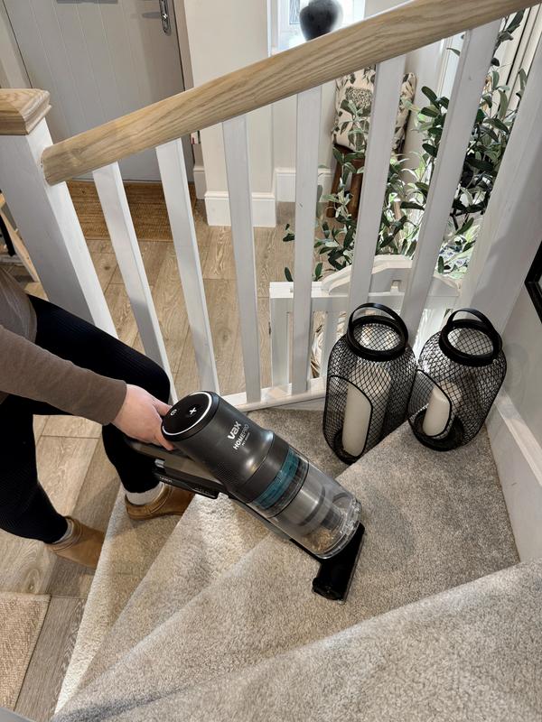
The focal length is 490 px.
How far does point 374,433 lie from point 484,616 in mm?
627

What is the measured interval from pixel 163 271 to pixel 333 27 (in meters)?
1.42

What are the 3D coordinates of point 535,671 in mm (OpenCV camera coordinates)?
(337, 397, 631)

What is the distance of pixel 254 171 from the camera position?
2.71 m

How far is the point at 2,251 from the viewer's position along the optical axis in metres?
2.62

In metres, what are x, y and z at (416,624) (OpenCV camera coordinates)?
(0.20, 0.37, 0.69)

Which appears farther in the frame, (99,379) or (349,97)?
(349,97)

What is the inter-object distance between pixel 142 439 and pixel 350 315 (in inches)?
21.8

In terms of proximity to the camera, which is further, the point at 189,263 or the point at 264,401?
the point at 264,401

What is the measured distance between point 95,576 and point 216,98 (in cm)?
122

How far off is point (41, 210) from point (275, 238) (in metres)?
1.95

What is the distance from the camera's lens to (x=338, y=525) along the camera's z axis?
95cm

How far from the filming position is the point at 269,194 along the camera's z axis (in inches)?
111

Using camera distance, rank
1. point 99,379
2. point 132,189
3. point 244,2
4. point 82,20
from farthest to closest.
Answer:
point 132,189, point 82,20, point 244,2, point 99,379

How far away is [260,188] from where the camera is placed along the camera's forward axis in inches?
110

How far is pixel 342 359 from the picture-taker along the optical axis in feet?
3.82

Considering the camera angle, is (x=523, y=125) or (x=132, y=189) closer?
(x=523, y=125)

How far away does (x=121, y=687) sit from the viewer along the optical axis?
2.63 ft

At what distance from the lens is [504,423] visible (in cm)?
111

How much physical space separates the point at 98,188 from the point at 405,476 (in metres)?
0.90

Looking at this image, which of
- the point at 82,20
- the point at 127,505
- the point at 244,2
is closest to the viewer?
the point at 127,505

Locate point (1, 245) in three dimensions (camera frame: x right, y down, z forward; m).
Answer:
(-1.44, -0.62, 2.64)

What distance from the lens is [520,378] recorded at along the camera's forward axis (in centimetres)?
109
